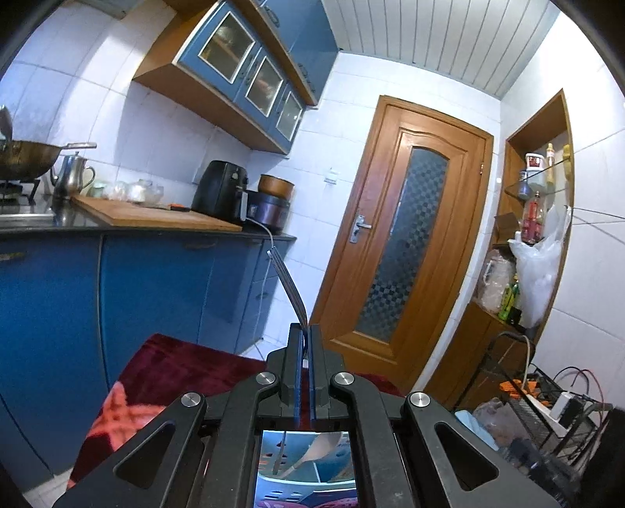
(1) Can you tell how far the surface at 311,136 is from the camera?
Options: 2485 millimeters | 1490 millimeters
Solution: 1490 millimeters
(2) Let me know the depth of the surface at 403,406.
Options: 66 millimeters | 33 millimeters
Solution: 66 millimeters
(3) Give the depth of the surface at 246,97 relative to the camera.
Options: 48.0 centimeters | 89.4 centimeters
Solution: 89.4 centimeters
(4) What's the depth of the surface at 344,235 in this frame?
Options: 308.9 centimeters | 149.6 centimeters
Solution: 149.6 centimeters
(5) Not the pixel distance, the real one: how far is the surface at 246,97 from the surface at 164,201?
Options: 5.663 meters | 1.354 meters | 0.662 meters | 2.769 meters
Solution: 0.662 meters
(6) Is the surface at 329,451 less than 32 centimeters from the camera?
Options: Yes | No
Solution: Yes
